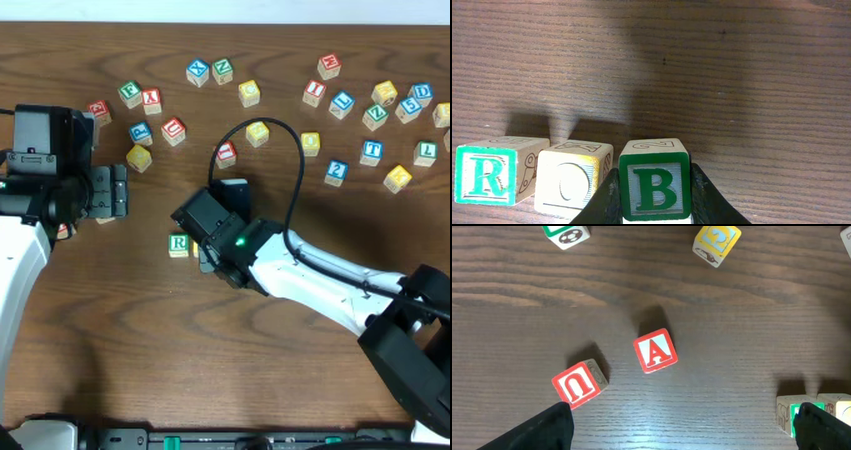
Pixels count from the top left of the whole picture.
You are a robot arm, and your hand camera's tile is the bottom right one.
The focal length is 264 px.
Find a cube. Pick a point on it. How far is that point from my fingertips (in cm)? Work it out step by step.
Where the fingertips would meet: at (679, 417), depth ≈ 9.5 cm
Cube: at (656, 350), depth ≈ 21.6 cm
Forward = object depth - fingertip depth = 21.6 - 9.5 = 12.1 cm
Right of the fingertips ≈ -2.0 cm
Down from the fingertips ≈ -1.3 cm
Total distance = √(forward² + right² + down²) = √(12.1² + (-2.0)² + (-1.3)²) = 12.3 cm
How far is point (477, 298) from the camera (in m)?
0.24
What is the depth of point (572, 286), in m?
0.25
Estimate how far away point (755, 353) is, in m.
0.25
